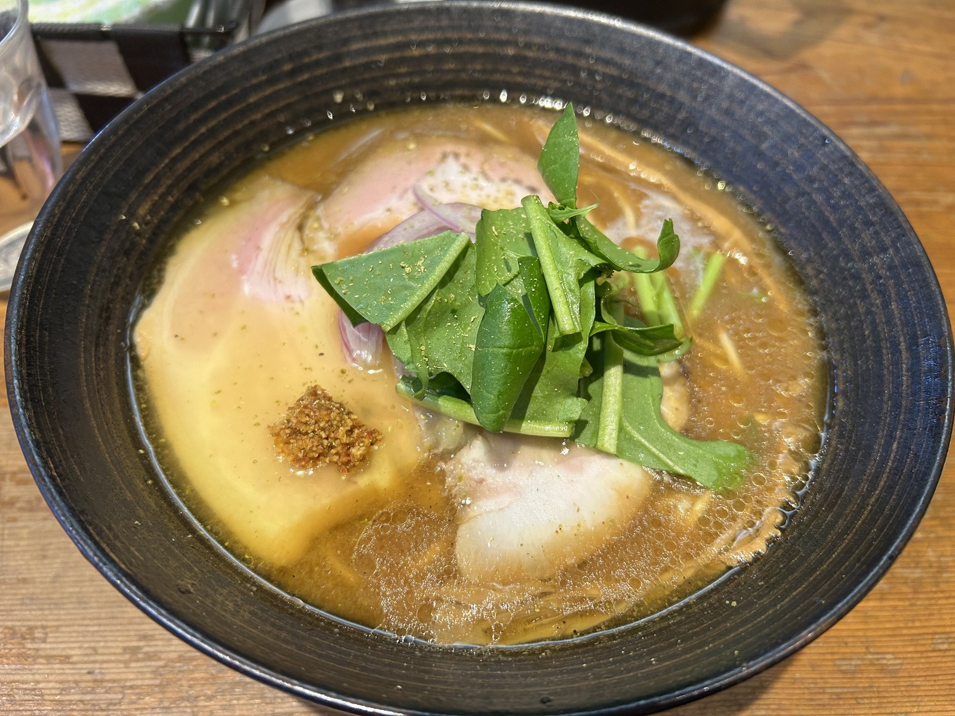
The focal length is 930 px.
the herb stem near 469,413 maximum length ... 4 cm
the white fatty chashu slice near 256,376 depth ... 22 cm
